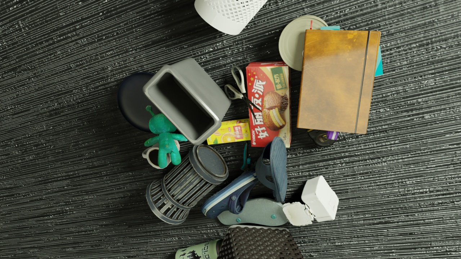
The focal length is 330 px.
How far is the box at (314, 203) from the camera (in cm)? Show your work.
Edge pixels: (282, 205), (338, 205)
True span across the view: about 16.5 cm
Span in pixels = 338 - 282 = 56 px
Depth = focal length * true span / span in pixels = 330 * 16.5 / 56 = 97.2 cm
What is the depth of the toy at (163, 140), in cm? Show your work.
Edge pixels: (147, 105), (178, 164)
True span across the view: about 19.6 cm
Span in pixels = sqrt((178 - 147)^2 + (164 - 105)^2) = 67 px
Depth = focal length * true span / span in pixels = 330 * 19.6 / 67 = 96.5 cm
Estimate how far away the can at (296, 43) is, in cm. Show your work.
Edge pixels: (316, 16), (288, 65)
True span across the view: about 14.2 cm
Span in pixels = sqrt((316 - 288)^2 + (65 - 16)^2) = 56 px
Depth = focal length * true span / span in pixels = 330 * 14.2 / 56 = 83.7 cm
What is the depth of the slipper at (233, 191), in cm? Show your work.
Edge pixels: (206, 216), (257, 179)
True span across the view: about 19.8 cm
Span in pixels = sqrt((257 - 206)^2 + (216 - 179)^2) = 63 px
Depth = focal length * true span / span in pixels = 330 * 19.8 / 63 = 103.7 cm
